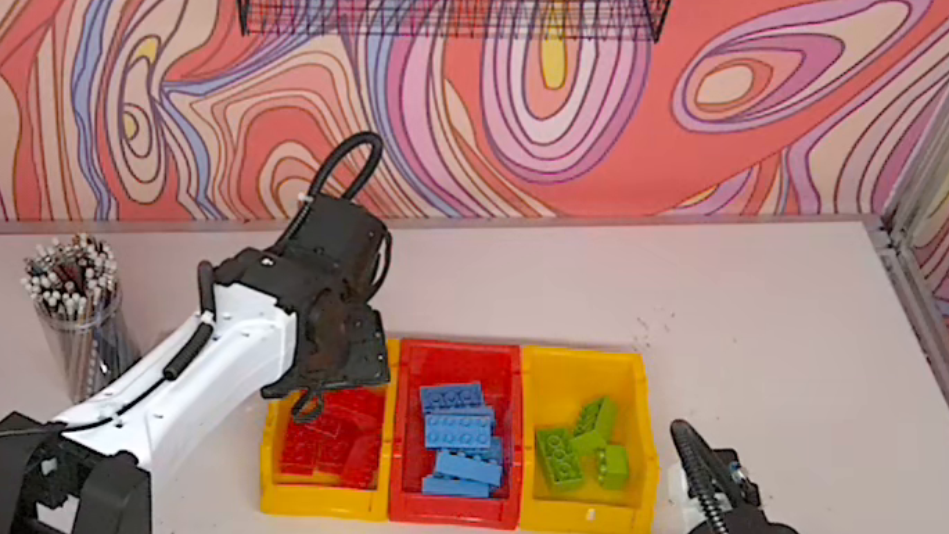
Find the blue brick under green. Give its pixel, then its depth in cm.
(473, 437), 99.8 cm
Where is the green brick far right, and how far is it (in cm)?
(561, 450), 101.3 cm
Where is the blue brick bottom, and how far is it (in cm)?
(464, 470), 97.5 cm
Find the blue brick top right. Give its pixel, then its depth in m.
(457, 400), 1.050 m
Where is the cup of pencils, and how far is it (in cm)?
(75, 286), 93.9 cm
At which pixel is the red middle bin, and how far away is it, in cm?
(423, 362), 106.5 cm
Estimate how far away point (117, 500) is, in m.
0.516
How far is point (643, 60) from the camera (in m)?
1.131
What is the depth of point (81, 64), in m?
1.119
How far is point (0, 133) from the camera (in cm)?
117.6
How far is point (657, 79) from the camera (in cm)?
114.8
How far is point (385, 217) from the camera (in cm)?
128.5
